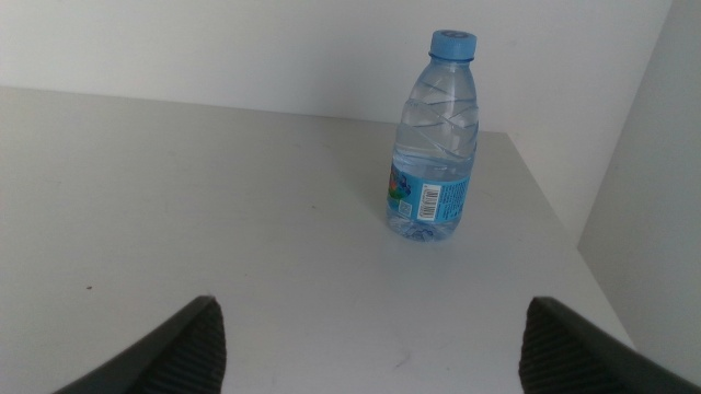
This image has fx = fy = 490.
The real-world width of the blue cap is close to 21 mm.
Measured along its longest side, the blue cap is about 31 mm.
